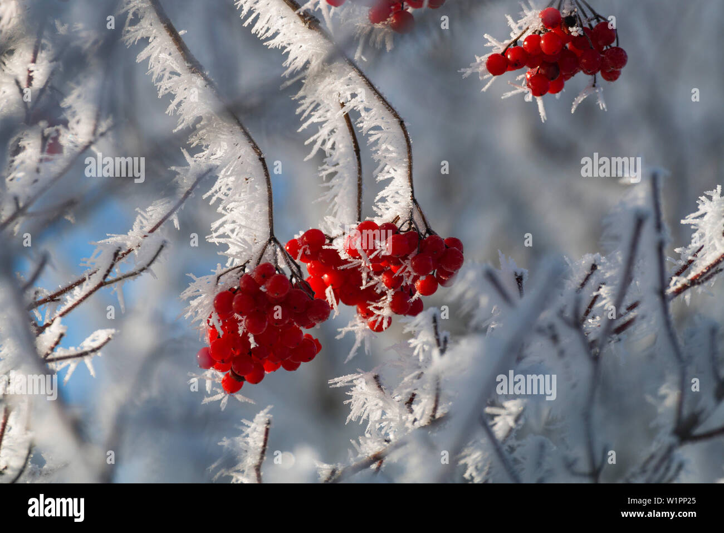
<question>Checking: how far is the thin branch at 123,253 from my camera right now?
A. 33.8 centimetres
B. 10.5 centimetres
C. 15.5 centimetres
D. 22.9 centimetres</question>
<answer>D</answer>
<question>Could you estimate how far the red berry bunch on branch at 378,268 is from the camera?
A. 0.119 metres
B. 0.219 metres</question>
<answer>B</answer>
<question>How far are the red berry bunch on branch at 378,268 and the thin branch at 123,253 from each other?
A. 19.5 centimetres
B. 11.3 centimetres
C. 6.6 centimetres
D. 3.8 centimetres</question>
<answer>B</answer>
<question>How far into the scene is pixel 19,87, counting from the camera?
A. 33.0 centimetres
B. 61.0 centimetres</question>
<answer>A</answer>
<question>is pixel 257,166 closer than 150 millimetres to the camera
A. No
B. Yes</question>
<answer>A</answer>
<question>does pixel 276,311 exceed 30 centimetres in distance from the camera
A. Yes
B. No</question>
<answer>B</answer>
